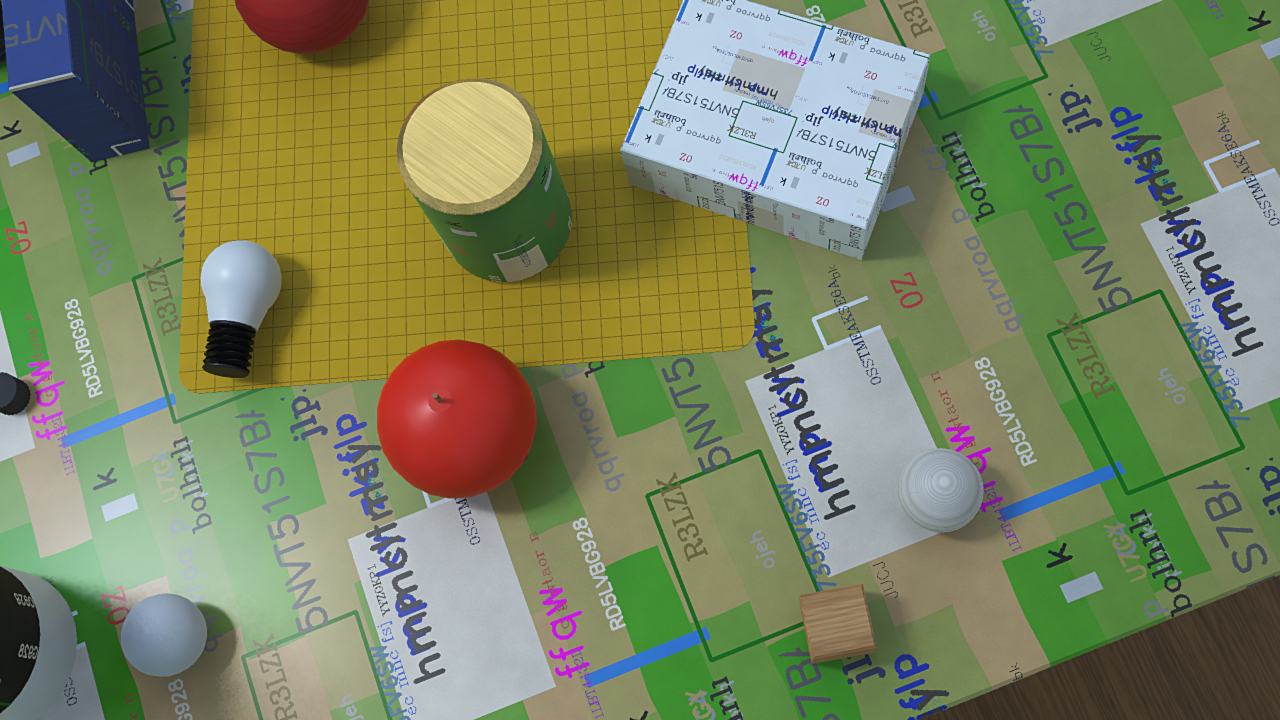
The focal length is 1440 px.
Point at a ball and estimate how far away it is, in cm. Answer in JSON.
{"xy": [163, 635], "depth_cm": 73.2}
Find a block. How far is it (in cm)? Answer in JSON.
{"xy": [837, 623], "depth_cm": 70.9}
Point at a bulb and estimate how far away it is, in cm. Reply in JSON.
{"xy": [236, 303], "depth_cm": 78.4}
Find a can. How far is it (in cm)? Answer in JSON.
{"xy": [486, 178], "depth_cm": 70.8}
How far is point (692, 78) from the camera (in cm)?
78.1
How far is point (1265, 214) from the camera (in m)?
0.778
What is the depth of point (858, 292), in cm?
78.9
